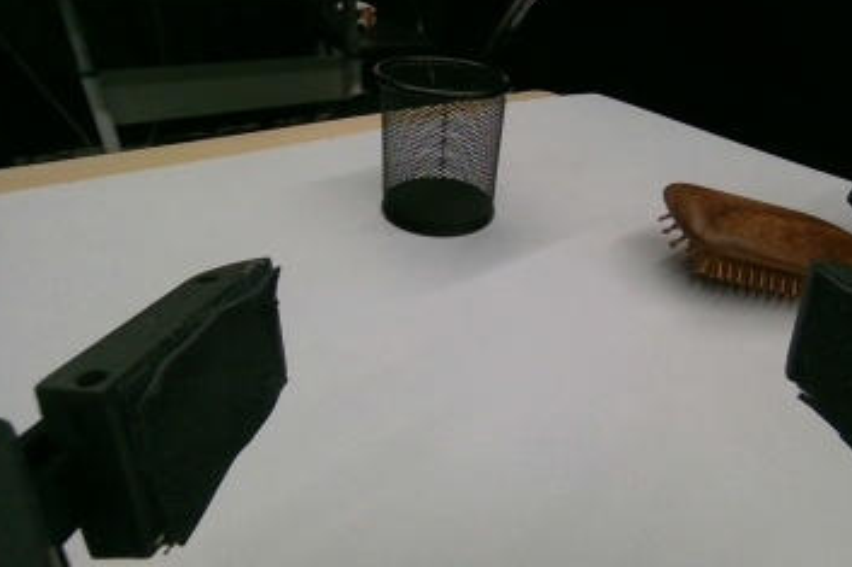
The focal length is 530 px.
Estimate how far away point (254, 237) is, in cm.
33.6
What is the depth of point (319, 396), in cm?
23.5
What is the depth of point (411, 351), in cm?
26.6
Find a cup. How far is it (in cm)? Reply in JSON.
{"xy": [440, 145], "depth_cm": 32.5}
